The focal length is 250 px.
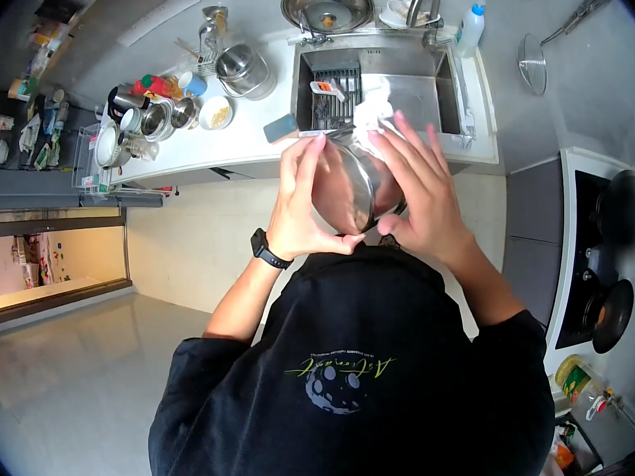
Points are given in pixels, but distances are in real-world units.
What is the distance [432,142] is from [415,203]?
0.09 metres

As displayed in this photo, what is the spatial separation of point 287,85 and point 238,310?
0.78m

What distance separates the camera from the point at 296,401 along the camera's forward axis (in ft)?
0.68

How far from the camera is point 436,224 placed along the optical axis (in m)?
0.25

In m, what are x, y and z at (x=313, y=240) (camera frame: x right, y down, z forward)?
(-0.005, 0.003, 0.315)

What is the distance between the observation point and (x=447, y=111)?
2.726ft

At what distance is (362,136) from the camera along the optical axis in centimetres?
24.2

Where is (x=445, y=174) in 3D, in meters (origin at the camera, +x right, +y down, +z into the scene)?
(0.148, -0.073, 0.257)

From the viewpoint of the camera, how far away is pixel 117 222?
1872 mm

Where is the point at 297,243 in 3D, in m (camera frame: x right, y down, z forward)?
(-0.026, 0.007, 0.323)

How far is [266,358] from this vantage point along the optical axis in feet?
0.90

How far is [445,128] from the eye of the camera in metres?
0.84

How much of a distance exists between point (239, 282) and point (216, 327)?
89mm

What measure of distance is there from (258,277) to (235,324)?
0.09 meters

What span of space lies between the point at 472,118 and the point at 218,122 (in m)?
0.89

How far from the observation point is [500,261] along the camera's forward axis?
4.202 feet

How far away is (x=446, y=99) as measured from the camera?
2.702 ft
